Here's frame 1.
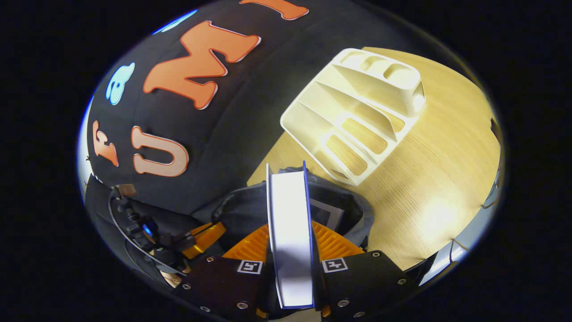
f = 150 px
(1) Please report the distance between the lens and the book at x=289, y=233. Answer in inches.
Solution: 4.1in
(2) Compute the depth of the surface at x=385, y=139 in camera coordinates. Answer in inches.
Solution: 12.7in
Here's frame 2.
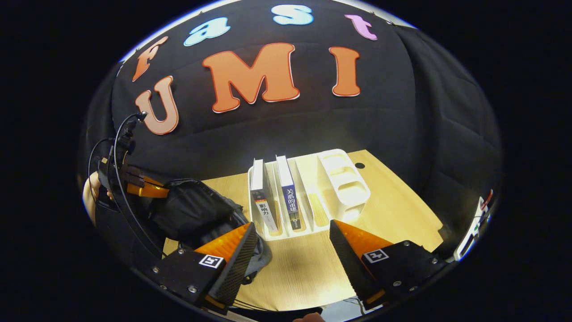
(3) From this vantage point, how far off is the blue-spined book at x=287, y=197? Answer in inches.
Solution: 13.9in
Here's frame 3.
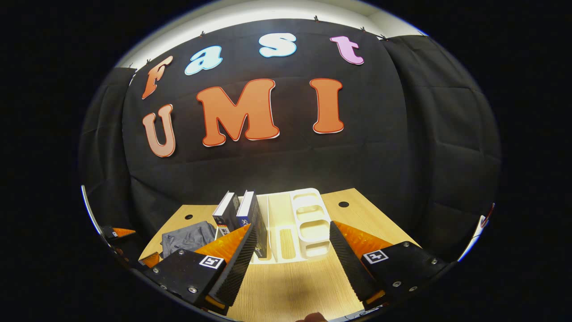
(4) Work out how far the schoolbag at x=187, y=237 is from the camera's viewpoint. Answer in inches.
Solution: 19.0in
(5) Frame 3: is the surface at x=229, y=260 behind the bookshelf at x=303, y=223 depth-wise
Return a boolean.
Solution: false
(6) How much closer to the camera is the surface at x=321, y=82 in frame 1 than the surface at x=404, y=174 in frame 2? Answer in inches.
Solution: 24.4in
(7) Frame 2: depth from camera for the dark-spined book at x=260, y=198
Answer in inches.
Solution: 13.4in
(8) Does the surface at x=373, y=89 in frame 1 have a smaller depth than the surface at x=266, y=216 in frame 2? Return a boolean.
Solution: true
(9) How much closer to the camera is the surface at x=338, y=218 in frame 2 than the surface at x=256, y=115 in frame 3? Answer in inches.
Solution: 5.7in
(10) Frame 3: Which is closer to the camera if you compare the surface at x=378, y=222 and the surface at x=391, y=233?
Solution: the surface at x=391, y=233
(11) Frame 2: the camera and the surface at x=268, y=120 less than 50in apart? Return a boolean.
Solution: true
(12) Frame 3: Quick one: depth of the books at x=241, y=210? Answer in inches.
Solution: 13.7in
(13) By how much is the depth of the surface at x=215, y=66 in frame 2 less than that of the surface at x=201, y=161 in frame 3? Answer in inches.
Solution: 10.7in
